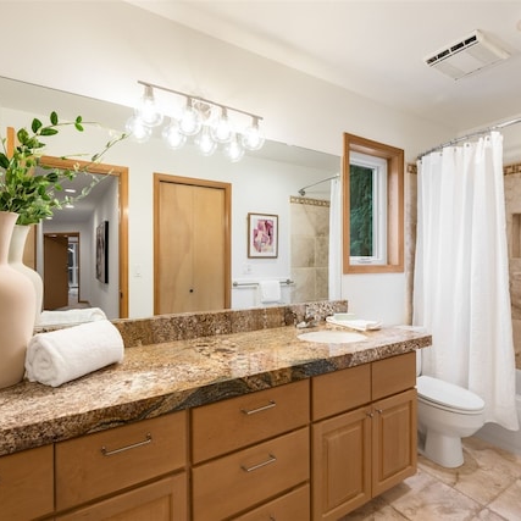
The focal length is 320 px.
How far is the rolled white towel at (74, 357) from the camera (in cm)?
100.8
